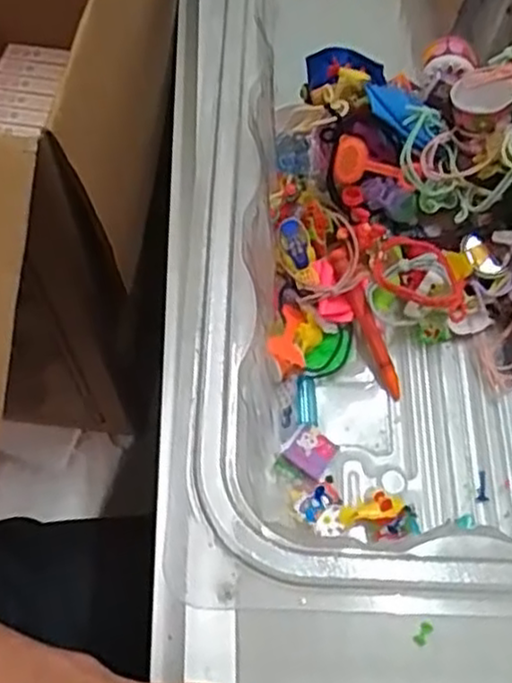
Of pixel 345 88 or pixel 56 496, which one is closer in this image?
pixel 345 88

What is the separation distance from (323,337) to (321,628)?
0.15 m

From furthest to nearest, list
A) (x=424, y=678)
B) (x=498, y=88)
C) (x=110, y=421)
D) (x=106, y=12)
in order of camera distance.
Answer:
(x=110, y=421)
(x=106, y=12)
(x=498, y=88)
(x=424, y=678)

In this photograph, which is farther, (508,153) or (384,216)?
(384,216)

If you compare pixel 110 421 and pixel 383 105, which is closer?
pixel 383 105

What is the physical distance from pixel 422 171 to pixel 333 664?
25.6 cm

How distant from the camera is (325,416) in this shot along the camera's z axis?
15.47 inches

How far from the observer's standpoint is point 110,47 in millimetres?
448

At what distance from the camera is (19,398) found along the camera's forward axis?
2.264ft

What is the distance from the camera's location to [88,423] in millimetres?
768

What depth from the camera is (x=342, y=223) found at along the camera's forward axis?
15.94 inches

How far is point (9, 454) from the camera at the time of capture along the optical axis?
0.79 meters

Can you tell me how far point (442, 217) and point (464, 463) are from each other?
13.8cm

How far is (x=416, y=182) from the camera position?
39.1cm

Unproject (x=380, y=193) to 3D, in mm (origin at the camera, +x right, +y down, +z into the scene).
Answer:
(70, -84, 398)

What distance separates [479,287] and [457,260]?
0.02 metres

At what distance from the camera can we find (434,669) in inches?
13.39

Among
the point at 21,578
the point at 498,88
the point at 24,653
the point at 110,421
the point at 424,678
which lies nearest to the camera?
the point at 24,653

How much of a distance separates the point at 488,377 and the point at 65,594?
31.5cm

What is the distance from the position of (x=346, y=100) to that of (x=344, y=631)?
278 mm

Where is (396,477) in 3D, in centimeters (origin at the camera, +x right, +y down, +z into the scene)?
(7.3, 6.9, 36.9)

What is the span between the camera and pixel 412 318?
0.40m

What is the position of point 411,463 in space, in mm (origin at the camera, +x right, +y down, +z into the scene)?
(82, 64, 380)
